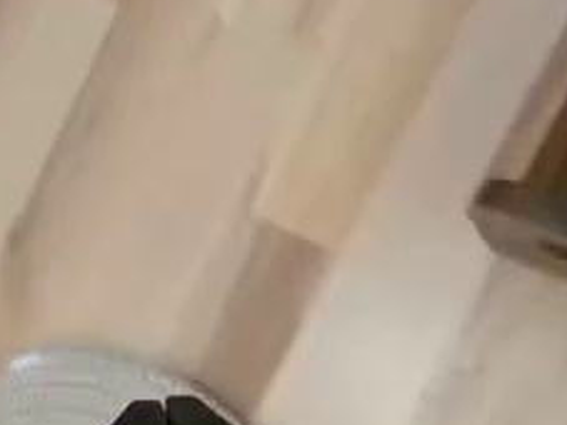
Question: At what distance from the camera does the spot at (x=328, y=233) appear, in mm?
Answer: The spot at (x=328, y=233) is at a depth of 281 millimeters.

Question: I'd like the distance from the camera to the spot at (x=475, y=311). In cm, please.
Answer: From where the picture was taken, the spot at (x=475, y=311) is about 25.9 centimeters away.

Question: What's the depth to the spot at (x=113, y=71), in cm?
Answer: The spot at (x=113, y=71) sits 32.9 centimeters from the camera.

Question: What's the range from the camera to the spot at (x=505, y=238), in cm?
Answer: The spot at (x=505, y=238) is at a depth of 23.3 centimeters.

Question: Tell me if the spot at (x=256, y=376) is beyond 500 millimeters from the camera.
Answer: no

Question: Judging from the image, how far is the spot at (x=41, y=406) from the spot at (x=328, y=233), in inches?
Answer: The distance separating the spot at (x=41, y=406) and the spot at (x=328, y=233) is roughly 4.9 inches.

